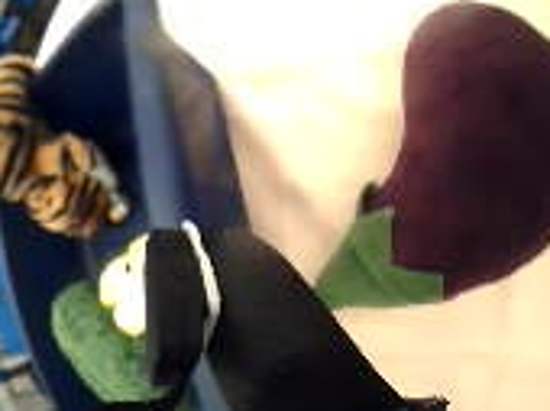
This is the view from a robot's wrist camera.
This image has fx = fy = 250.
> The point at 156,30 is how far from the camera? Measure in centimeters. Roughly is fine.
The camera is 9 cm from the point at 156,30.
> The point at 85,383 is how far from the camera? Measure in centimeters. Roughly is fine.
The camera is 18 cm from the point at 85,383.
> The point at 105,21 is how far from the camera? Measure in centimeters. Roughly is fine.
The camera is 9 cm from the point at 105,21.
> The point at 153,108 is how far from the camera? Measure in centimeters. Roughly is fine.
The camera is 8 cm from the point at 153,108.
> The point at 105,231 is how far from the camera? Measure in centimeters. Roughly is fine.
The camera is 21 cm from the point at 105,231.
> The point at 173,150 is how far from the camera? Measure in centimeters. Roughly is fine.
The camera is 8 cm from the point at 173,150.
